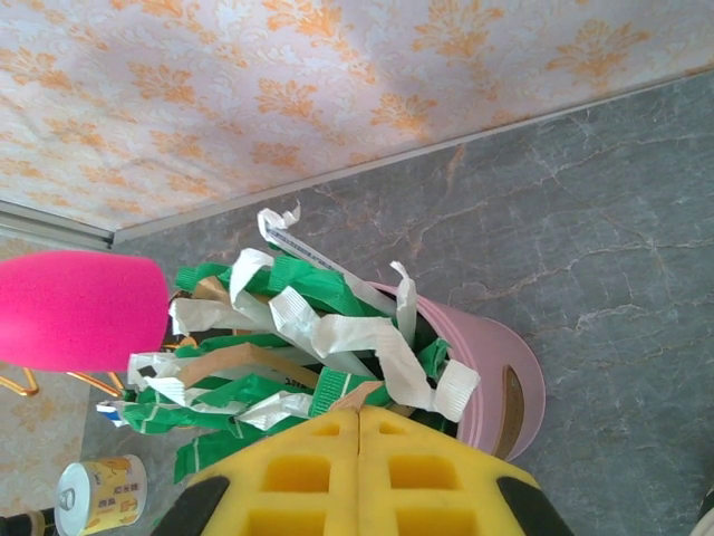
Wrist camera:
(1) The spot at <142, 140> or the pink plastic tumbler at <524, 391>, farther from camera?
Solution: the spot at <142, 140>
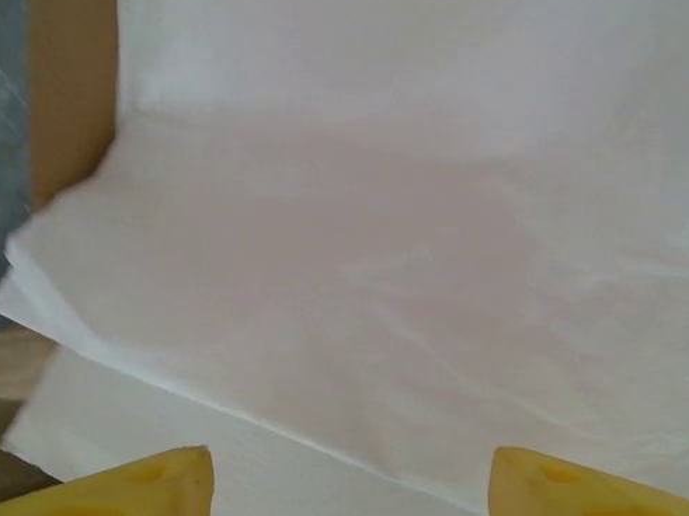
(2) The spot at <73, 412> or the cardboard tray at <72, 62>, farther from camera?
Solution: the cardboard tray at <72, 62>
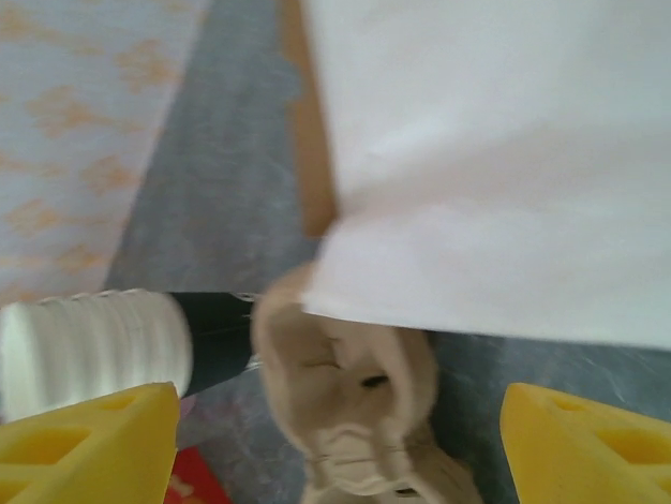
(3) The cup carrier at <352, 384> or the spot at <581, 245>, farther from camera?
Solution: the cup carrier at <352, 384>
